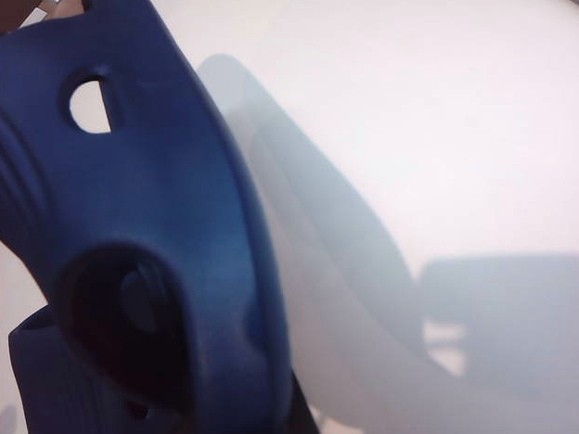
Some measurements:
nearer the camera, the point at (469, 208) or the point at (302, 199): The point at (469, 208).
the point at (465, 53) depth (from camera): 20.9 centimetres.
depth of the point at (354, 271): 21.6 centimetres.
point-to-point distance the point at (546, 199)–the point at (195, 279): 15.1 centimetres.
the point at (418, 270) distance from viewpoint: 19.6 centimetres.
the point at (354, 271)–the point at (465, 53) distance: 12.2 centimetres.
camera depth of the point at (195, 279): 8.2 centimetres.
